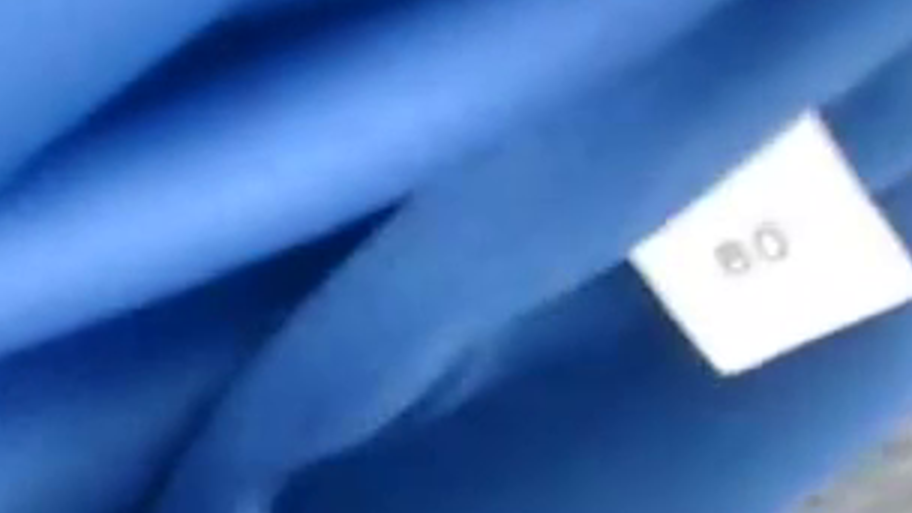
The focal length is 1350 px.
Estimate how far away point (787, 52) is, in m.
0.094
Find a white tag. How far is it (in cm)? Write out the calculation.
Position in the image: (784, 256)
Endpoints: (680, 323), (871, 198)
Size in pixels = √((871 − 680)² + (323 − 198)²) = 228 px
Real size ≈ 1.6 cm
Depth = focal length × real size ÷ size in pixels = 1350 × 1.6 ÷ 228 = 9.5 cm
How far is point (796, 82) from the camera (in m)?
0.095
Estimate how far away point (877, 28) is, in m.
0.093
